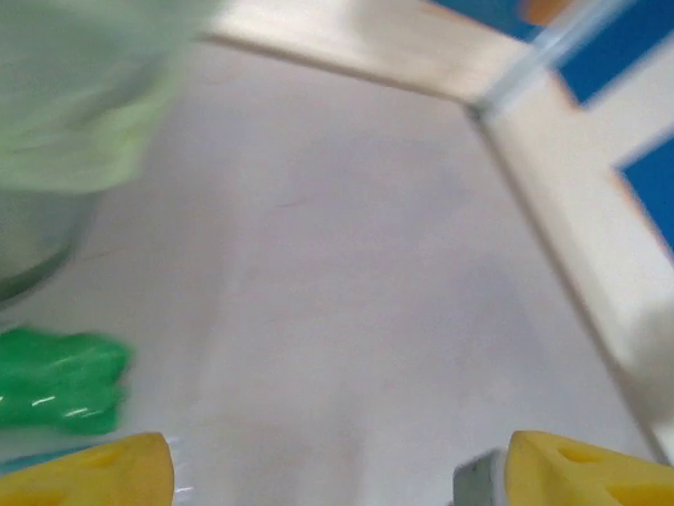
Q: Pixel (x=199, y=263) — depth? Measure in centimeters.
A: Pixel (x=199, y=263) sits about 43.9 cm away.
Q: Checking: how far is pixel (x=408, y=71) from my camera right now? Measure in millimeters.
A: The camera is 806 mm from pixel (x=408, y=71).
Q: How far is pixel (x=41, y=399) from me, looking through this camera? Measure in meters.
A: Maybe 0.270 m.
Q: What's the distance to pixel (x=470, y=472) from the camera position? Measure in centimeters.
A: It's roughly 19.2 cm from the lens.
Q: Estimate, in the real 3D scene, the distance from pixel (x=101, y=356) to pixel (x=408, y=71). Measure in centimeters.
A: About 66.9 cm.
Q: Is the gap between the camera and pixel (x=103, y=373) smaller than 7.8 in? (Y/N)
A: N.
